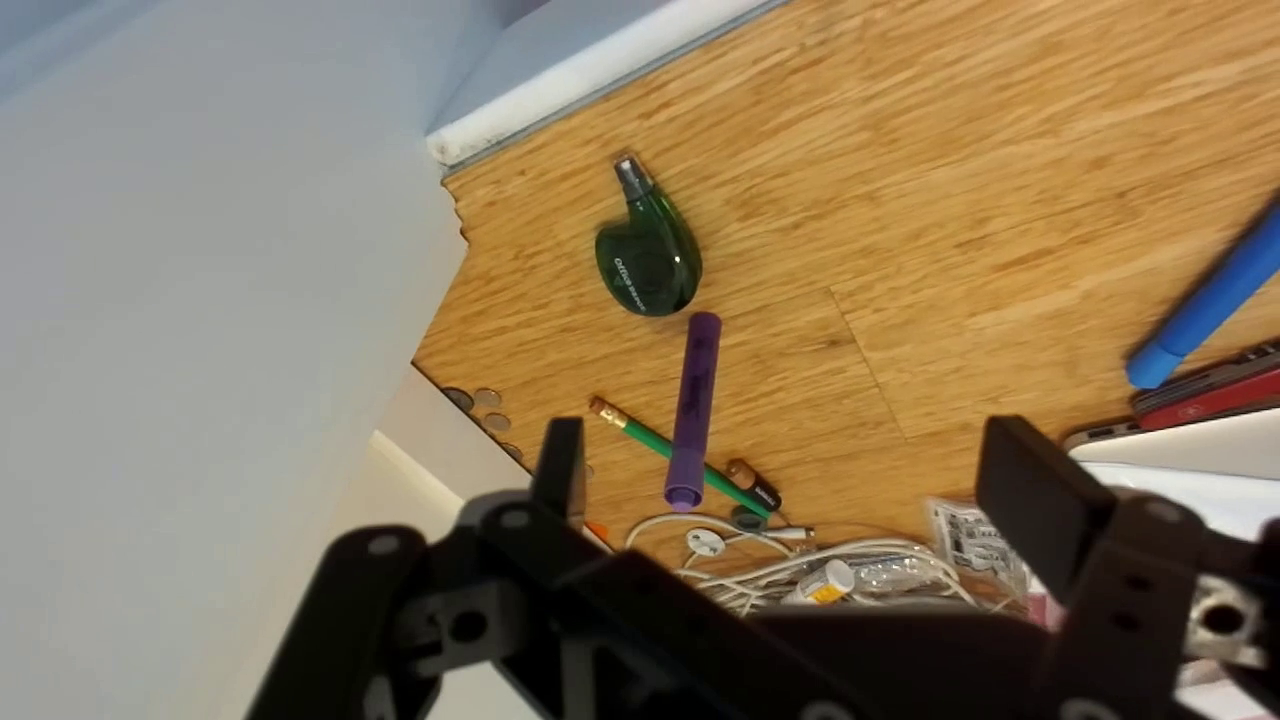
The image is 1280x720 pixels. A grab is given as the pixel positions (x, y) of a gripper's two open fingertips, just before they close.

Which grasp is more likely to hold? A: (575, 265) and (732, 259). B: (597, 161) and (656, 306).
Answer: A

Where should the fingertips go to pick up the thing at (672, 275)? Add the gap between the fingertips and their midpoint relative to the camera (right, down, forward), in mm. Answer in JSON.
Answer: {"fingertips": [[577, 267], [725, 235]], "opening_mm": 80, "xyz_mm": [2, -58, 371]}

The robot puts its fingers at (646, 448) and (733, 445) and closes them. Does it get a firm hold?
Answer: Yes

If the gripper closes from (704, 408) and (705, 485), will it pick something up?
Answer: Yes

